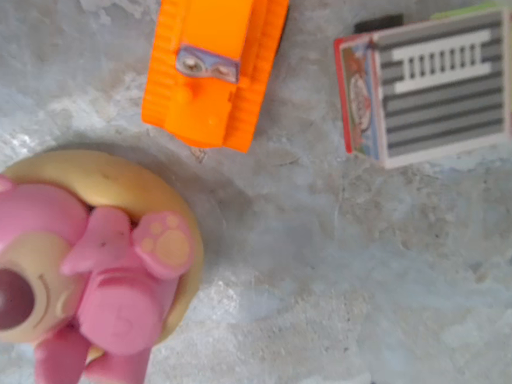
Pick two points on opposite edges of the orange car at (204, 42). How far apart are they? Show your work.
True span ≈ 2.8 cm
Opposite edges: (156, 30), (273, 59)
Span in pixels = √((273 - 156)² + (59 - 30)²) = 121 px
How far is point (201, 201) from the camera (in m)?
0.120
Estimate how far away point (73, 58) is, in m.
0.107
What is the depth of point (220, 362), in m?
0.136
